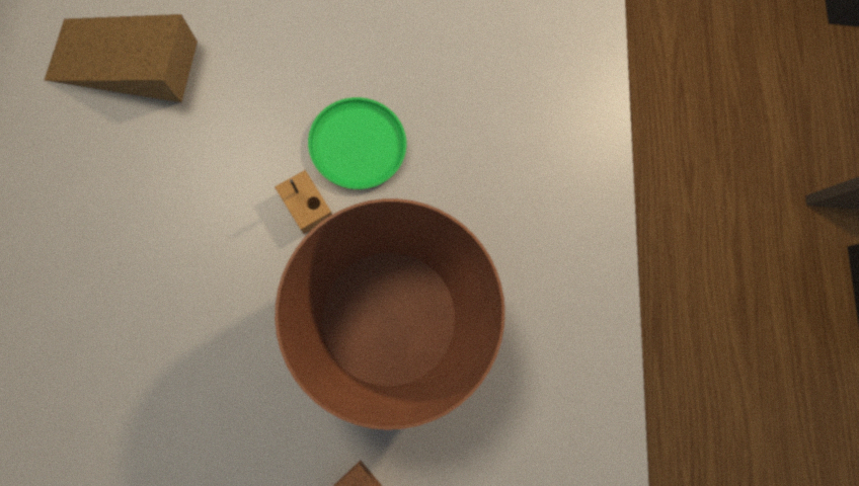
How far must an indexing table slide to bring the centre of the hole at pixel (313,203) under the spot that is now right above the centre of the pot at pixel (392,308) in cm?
18.4

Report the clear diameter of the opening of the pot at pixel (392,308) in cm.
23.4

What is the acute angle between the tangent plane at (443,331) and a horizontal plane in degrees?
0

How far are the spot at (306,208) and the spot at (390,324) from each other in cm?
19.4

